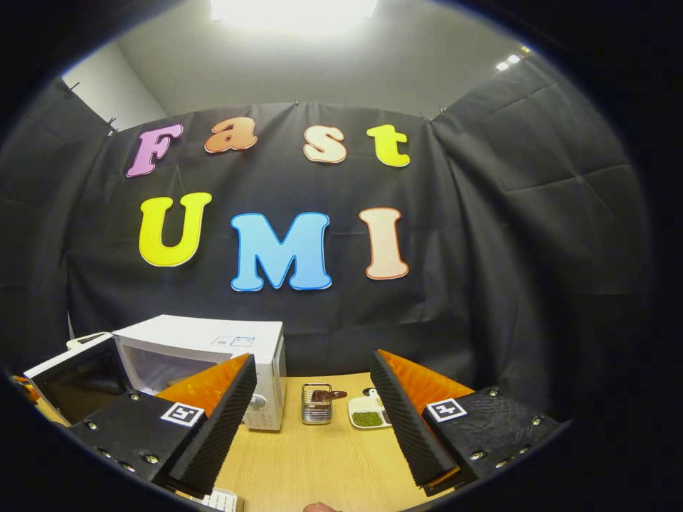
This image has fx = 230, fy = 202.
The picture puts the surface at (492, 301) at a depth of 0.660 meters.
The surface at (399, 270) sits 0.807 meters from the camera.
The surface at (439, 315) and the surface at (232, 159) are 1.045 meters apart.
